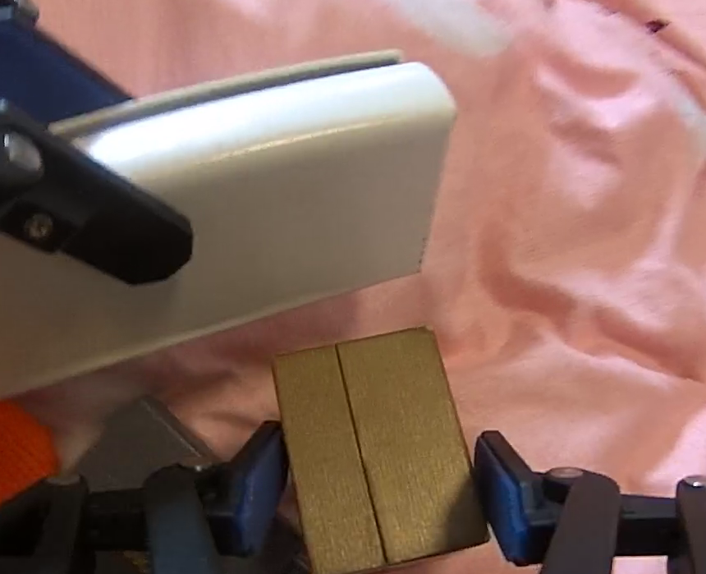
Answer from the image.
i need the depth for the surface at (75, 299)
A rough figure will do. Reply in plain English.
Roughly 131 mm from the viewpoint.
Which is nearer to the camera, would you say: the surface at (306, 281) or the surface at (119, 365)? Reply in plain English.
The surface at (306, 281) is nearer.
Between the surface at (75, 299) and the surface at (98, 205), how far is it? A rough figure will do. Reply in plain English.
Roughly 42 mm.
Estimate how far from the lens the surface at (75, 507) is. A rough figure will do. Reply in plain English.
Looks like 79 mm.
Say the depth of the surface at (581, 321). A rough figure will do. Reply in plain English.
I'd say 240 mm.
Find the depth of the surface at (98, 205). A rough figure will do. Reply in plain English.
Roughly 98 mm.
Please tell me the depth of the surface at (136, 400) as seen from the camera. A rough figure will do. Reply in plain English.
Depth: 194 mm.
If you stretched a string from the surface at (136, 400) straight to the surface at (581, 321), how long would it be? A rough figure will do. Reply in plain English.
Close to 173 mm.
